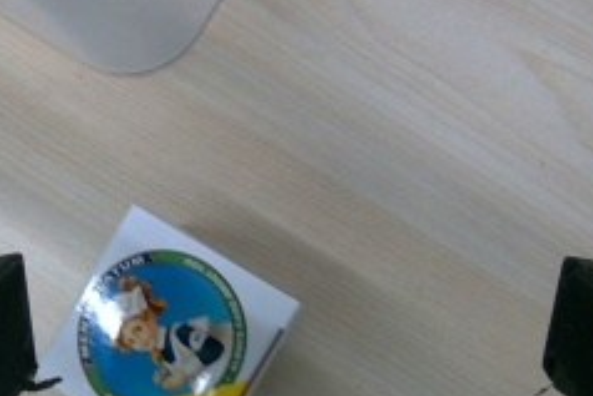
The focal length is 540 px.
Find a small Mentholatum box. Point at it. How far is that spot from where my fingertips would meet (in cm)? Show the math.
Where the fingertips would meet: pixel (283, 272), depth ≈ 11.2 cm
Small Mentholatum box: pixel (178, 322), depth ≈ 11.9 cm
Ahead = object depth − fingertip depth = 11.9 − 11.2 = 0.7 cm
Right of the fingertips ≈ -2.3 cm
Down from the fingertips ≈ 1.1 cm
Distance = √(ahead² + right² + down²) = √(0.7² + (-2.3)² + 1.1²) = 2.6 cm
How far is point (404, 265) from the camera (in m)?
0.182
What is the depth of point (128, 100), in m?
0.189
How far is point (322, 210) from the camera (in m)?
0.184
